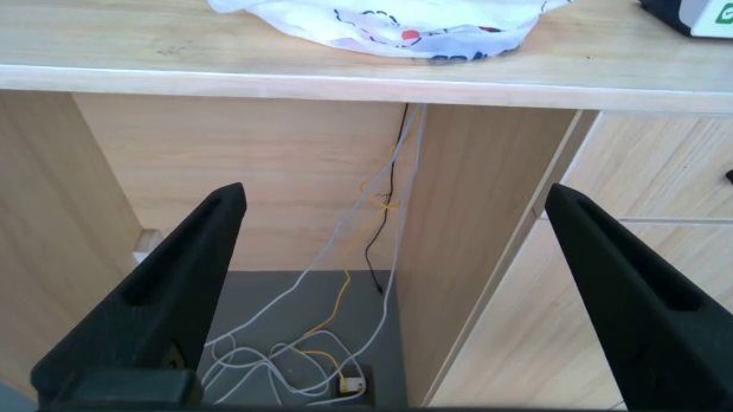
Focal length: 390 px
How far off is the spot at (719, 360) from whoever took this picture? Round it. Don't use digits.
Seven centimetres
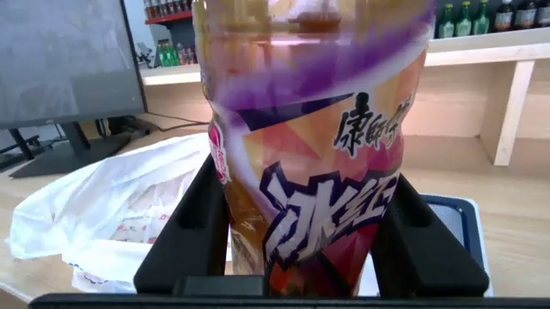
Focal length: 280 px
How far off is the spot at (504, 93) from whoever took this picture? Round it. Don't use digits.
Forty-one centimetres
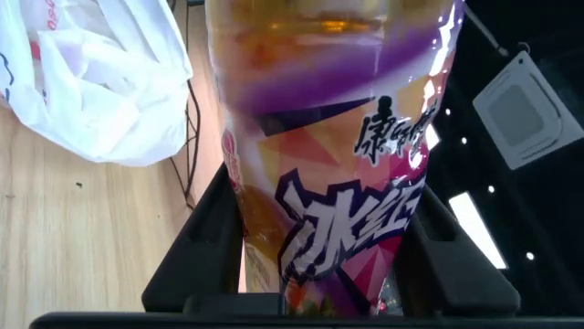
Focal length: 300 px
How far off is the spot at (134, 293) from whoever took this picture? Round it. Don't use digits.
Twenty-seven centimetres
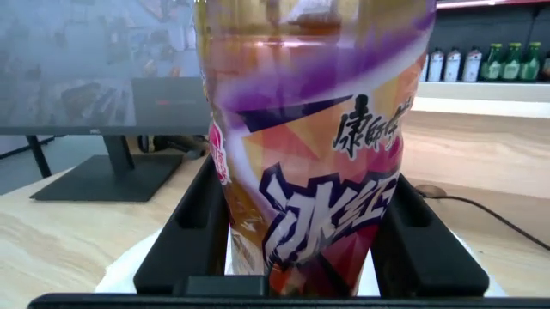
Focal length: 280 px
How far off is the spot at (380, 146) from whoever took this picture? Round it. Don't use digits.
Seven centimetres
